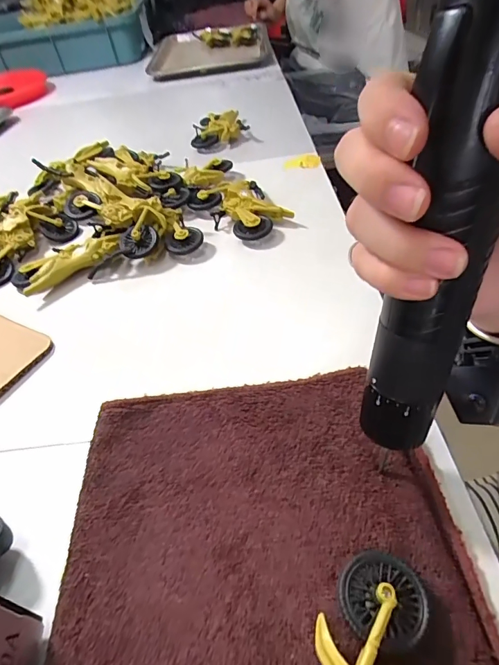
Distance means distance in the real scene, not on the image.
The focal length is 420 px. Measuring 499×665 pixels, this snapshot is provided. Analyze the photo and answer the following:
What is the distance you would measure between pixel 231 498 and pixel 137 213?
0.29 m

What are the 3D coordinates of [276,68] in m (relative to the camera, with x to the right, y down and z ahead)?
(0.050, -0.486, 0.781)

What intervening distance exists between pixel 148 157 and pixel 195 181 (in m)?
0.10

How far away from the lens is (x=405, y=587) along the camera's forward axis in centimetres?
18.6

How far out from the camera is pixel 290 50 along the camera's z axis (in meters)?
1.15

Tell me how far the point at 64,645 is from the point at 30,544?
63mm

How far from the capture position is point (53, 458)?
272 mm

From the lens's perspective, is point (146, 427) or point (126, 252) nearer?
point (146, 427)

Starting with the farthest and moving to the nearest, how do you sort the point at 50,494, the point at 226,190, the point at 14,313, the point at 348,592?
the point at 226,190
the point at 14,313
the point at 50,494
the point at 348,592

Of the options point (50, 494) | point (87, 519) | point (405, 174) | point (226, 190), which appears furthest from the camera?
point (226, 190)

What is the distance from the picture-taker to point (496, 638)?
0.588 ft

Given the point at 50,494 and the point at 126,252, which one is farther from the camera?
the point at 126,252

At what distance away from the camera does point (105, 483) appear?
24.5cm

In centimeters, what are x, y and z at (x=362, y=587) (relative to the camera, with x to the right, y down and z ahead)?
(5.0, 11.2, 18.7)

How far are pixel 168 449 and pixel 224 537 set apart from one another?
64 millimetres

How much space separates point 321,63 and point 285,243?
96.7 centimetres

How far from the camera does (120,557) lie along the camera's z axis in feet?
0.71

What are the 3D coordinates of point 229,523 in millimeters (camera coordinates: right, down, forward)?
(-11, 101, 224)

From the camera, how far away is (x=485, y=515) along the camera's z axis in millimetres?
349

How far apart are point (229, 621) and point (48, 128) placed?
0.90 metres

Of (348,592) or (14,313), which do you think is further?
(14,313)

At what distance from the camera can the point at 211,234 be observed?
0.43 m

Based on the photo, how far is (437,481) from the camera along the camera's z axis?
0.737 ft
